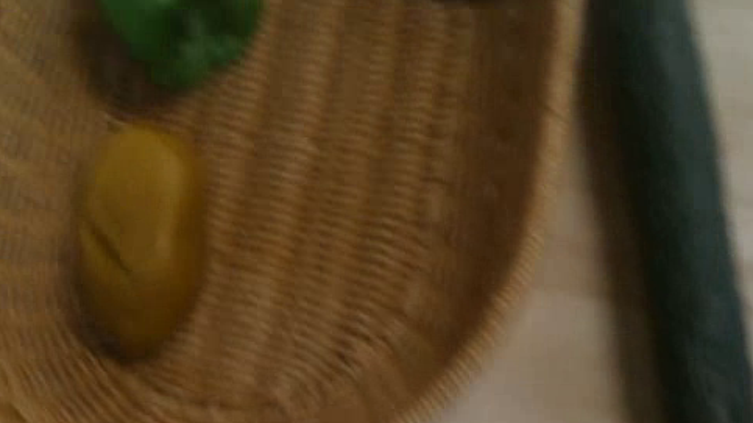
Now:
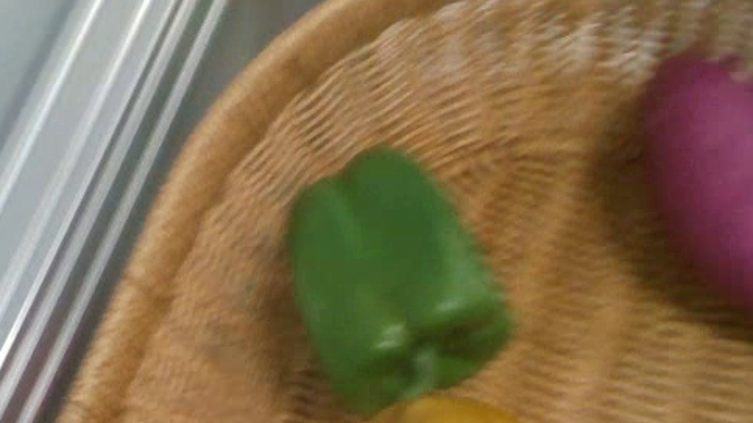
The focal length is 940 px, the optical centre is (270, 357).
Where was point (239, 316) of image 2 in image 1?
[53, 35]
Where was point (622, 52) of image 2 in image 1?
out of view
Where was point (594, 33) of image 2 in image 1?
out of view
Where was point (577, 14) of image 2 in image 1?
out of view
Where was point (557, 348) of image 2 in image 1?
[302, 27]
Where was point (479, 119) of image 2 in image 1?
out of view
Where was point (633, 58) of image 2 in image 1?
out of view
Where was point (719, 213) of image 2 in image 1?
out of view
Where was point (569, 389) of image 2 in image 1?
[313, 54]
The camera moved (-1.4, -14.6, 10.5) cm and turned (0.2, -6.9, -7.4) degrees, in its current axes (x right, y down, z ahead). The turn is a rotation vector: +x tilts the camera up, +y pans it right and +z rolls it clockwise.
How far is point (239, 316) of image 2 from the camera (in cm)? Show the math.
Match in image 1: (53, 35)
Lens distortion: small
Corrected for the turn = (53, 35) rotated by (-0.2, 6.9, 7.4) degrees = (211, 27)
Parallax in y = 27 - 316 = -289 px
Pixels from centre = 27 - 357 = -330 px
Depth = (focal length * move down - pixels from centre * move ahead) / parallax = (940 * (-14.6) - (-330) * 10.5) / (-289) = (-13724 - (-3465)) / (-289) = -10259 / (-289) = 35.5 cm
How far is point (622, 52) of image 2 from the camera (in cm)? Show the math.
Match in image 1: out of view, so can't triangulate
Estimated depth ~ 34.7 cm
